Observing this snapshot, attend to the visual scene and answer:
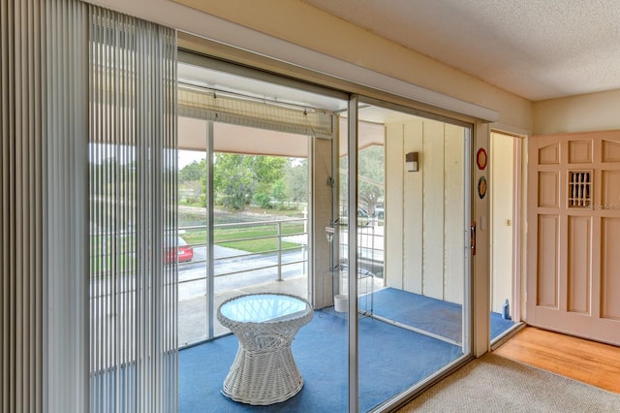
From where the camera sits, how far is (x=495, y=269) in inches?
166

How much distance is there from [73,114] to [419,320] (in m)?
3.17

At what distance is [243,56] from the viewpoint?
157 cm

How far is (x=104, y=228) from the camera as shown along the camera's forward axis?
1.21 meters

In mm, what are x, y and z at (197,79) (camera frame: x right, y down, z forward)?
(-681, -763, 2195)

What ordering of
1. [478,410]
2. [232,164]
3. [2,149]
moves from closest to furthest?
[2,149] < [478,410] < [232,164]

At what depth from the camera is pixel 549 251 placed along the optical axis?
3.70 metres

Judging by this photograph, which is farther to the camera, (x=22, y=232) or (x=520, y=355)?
(x=520, y=355)

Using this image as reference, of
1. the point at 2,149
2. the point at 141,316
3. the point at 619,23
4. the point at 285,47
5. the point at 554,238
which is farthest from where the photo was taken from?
the point at 554,238

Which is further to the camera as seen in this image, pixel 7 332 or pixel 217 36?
pixel 217 36

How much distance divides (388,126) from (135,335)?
2395mm

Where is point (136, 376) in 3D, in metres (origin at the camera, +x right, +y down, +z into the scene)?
(-0.60, 0.59, 1.26)

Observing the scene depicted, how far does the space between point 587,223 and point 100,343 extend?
13.3 ft

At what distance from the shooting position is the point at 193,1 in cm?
139

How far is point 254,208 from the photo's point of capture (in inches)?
126

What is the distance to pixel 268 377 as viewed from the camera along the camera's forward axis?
2432 millimetres

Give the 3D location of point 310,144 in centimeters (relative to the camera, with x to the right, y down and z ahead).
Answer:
(0, -55, 323)

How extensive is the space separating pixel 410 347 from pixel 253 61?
2535mm

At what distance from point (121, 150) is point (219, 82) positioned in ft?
4.07

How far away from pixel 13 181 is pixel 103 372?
2.19 feet

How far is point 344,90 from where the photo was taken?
82.7 inches

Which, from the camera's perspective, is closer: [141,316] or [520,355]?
[141,316]

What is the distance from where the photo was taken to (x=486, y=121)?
3088 millimetres
